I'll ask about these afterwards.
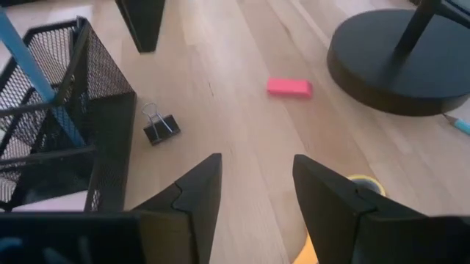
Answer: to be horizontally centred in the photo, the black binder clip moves right.
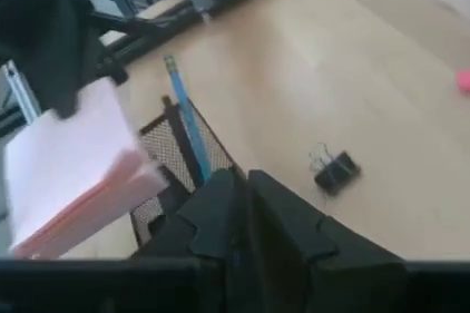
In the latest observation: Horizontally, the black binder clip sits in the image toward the right.
